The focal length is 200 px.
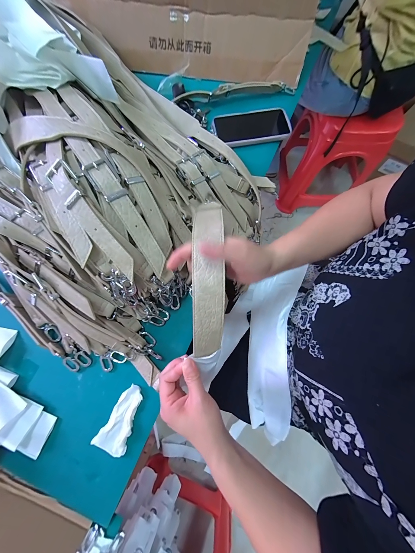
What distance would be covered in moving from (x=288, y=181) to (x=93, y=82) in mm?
985

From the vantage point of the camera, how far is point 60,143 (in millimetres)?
262

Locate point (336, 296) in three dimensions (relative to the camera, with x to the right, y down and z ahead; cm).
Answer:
(14.9, 2.3, 23.6)

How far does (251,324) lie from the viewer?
46.5cm

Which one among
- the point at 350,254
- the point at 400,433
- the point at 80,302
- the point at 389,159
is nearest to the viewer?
the point at 400,433

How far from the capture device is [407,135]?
38.16 inches

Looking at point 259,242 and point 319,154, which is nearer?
point 259,242

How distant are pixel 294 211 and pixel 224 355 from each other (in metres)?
1.07

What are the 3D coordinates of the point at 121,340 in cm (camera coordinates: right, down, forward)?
(-12.9, 9.6, 30.7)

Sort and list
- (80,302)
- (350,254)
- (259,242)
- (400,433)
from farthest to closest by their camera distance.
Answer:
(259,242)
(80,302)
(350,254)
(400,433)

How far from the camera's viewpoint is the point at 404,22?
548mm

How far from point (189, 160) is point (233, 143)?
0.502 feet

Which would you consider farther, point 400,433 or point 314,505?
point 314,505

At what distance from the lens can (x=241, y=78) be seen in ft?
1.71

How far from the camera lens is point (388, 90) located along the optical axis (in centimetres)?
67.7

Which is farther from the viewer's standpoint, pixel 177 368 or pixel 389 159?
pixel 389 159

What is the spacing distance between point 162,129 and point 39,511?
63.4cm

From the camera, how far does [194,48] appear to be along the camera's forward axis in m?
0.49

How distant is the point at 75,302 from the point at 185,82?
0.58m

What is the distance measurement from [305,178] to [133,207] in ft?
3.48

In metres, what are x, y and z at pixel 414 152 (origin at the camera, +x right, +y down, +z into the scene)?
(1.038, -0.620, 1.019)

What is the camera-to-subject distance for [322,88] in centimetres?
71.9

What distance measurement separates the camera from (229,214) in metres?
0.38
